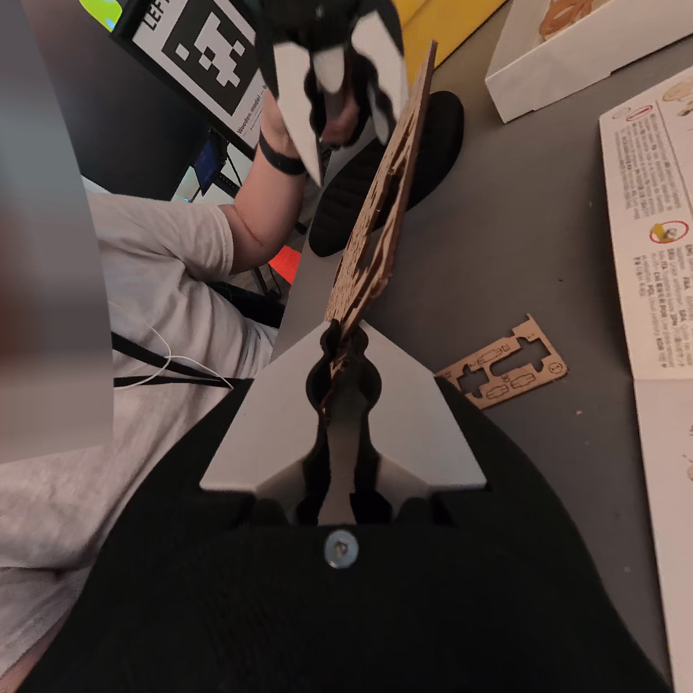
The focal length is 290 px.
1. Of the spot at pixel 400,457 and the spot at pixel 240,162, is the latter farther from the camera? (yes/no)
yes
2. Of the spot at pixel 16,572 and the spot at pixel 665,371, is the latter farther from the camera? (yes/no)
no
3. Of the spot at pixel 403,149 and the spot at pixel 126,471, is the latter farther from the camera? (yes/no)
yes
